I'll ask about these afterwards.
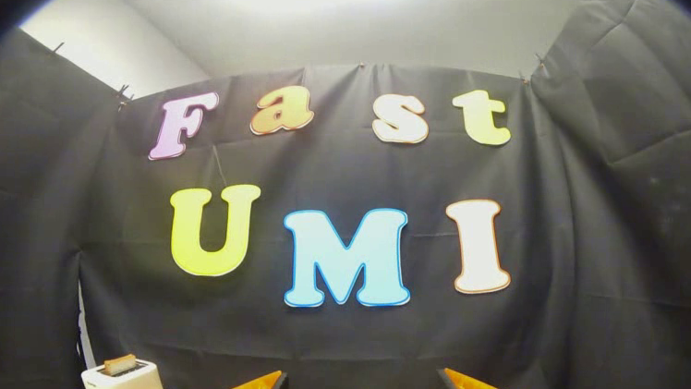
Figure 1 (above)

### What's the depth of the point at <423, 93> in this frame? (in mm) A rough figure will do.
roughly 1007 mm

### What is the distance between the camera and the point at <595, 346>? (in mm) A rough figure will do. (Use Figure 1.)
roughly 442 mm

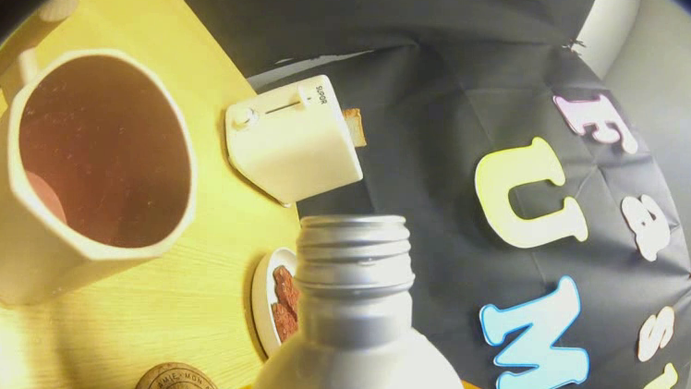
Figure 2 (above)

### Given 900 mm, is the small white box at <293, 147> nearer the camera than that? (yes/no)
yes

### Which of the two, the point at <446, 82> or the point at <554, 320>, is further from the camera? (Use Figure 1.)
the point at <446, 82>

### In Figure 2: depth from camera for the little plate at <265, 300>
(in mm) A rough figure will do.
roughly 287 mm

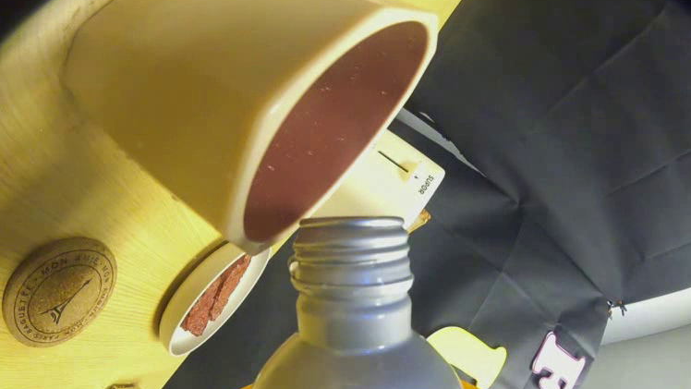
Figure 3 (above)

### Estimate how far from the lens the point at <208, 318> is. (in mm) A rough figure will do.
roughly 344 mm

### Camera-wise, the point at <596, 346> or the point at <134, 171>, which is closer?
the point at <134, 171>

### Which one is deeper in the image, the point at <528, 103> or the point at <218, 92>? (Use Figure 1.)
the point at <218, 92>

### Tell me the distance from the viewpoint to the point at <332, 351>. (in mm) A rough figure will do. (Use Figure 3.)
roughly 67 mm

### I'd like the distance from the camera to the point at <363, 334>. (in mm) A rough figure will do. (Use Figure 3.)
roughly 68 mm

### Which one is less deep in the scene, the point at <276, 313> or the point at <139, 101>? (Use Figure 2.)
the point at <139, 101>

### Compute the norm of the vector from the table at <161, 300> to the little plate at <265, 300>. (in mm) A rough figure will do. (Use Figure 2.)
roughly 122 mm

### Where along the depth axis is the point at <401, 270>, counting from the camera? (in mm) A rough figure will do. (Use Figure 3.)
roughly 76 mm

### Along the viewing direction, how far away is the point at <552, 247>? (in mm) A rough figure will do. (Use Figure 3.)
roughly 979 mm

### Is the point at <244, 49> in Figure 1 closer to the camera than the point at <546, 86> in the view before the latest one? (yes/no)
no

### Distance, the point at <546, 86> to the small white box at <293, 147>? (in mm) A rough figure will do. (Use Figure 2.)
roughly 986 mm

